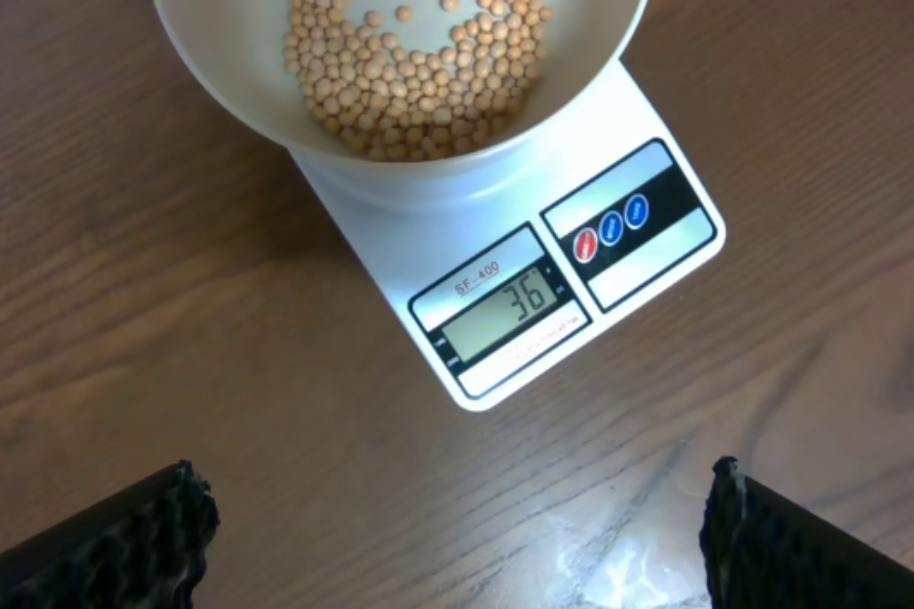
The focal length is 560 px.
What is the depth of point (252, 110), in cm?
18.7
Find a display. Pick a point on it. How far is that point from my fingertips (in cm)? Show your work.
Where the fingertips would meet: at (457, 505), depth ~ 9.5 cm
Display: at (521, 300), depth ~ 25.3 cm
Ahead = object depth - fingertip depth = 25.3 - 9.5 = 15.8 cm
Right of the fingertips ~ 2.7 cm
Down from the fingertips ~ -3.8 cm
Distance = sqrt(ahead**2 + right**2 + down**2) = sqrt(15.8**2 + 2.7**2 + (-3.8)**2) = 16.5 cm
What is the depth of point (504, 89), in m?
0.23
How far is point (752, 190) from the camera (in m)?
0.28
